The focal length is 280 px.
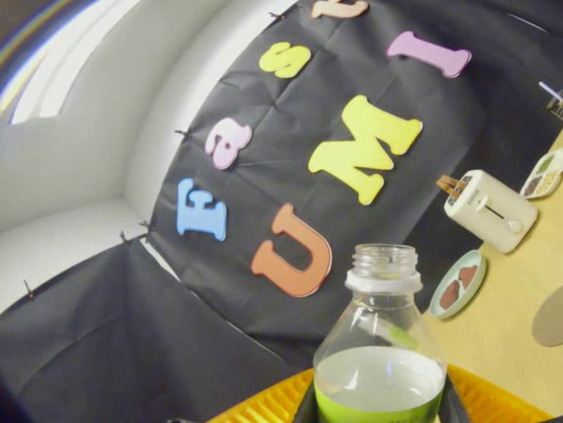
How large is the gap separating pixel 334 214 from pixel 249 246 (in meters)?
0.407

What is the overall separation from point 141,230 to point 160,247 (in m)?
0.278

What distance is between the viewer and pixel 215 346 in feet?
3.133

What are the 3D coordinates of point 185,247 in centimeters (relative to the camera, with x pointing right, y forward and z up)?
(-51.3, 138.7, -18.4)

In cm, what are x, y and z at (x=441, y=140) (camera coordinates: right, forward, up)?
(47.2, 74.9, 27.6)

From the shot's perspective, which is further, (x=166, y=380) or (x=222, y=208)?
(x=222, y=208)

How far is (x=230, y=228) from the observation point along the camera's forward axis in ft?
4.007

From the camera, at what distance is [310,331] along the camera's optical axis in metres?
0.977

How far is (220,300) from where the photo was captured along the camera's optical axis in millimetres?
1165

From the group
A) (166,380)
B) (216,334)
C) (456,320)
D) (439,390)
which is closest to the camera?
(439,390)

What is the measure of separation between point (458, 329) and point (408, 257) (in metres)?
0.537

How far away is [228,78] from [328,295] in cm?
129.1

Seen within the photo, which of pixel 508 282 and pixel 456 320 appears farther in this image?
pixel 456 320

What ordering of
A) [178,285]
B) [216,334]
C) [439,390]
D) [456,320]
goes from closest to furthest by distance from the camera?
[439,390] → [456,320] → [216,334] → [178,285]

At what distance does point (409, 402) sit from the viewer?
72 mm

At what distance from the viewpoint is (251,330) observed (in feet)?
3.515

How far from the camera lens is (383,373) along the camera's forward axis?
0.081 m

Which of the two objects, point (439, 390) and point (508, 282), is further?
point (508, 282)

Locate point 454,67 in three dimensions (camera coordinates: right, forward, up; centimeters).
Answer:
(51.3, 71.0, 61.1)

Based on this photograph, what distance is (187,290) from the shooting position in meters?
1.184

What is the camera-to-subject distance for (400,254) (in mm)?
97

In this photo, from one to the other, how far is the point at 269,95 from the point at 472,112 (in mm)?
814

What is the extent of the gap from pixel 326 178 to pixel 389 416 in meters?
0.938
